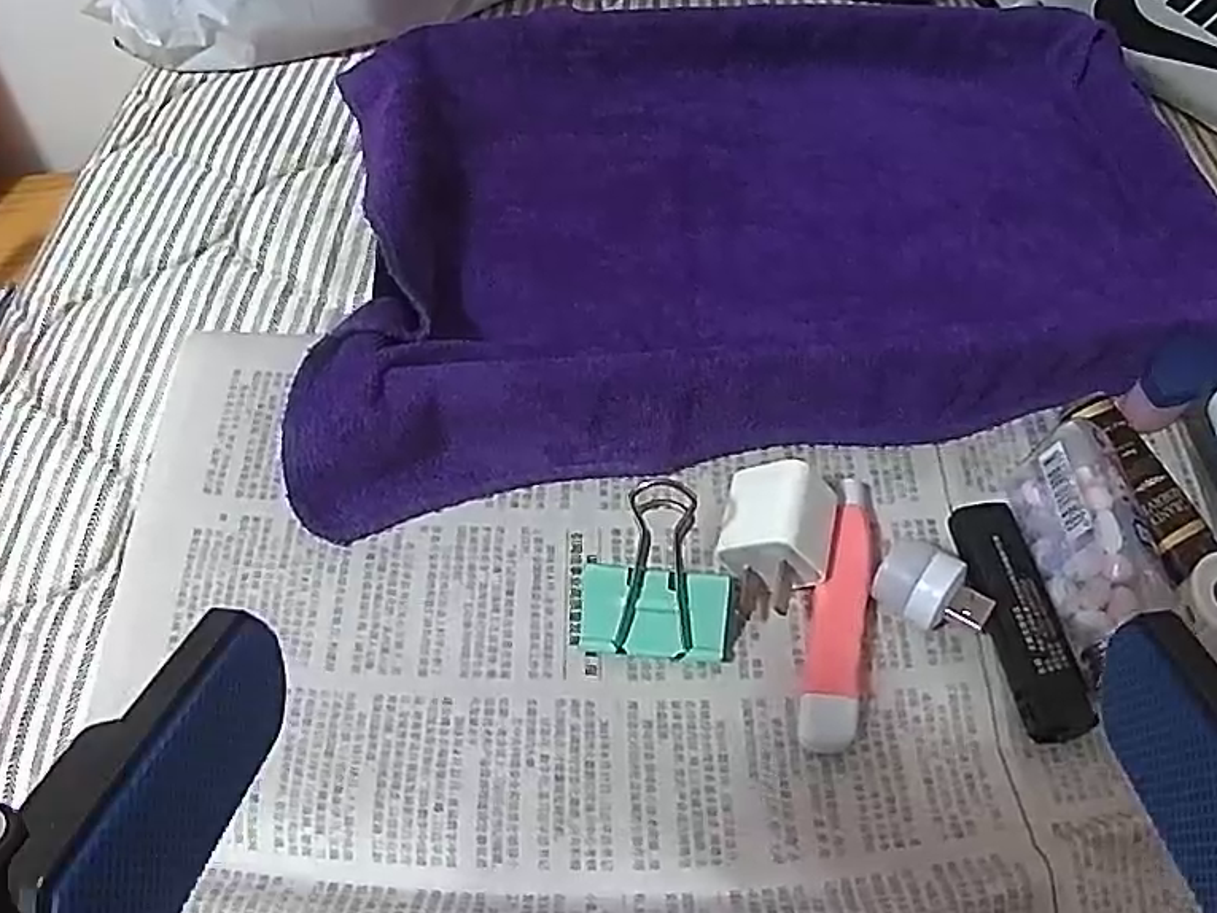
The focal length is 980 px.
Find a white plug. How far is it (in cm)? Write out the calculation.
Pixel: (769, 517)
Opposite edges: (763, 581), (793, 459)
Size in pixels = sqrt((793 - 763)^2 + (581 - 459)^2) = 126 px
Real size: about 3.7 cm
Distance = focal length * real size / size in pixels = 980 * 3.7 / 126 = 28.8 cm
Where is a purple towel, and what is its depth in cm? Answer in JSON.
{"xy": [793, 223], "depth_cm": 38.1}
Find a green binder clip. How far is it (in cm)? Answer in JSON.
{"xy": [657, 605], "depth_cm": 26.3}
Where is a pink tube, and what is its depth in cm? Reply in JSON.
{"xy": [835, 629], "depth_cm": 26.2}
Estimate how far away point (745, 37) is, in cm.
43.0
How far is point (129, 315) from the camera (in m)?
0.340
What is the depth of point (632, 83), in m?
0.429
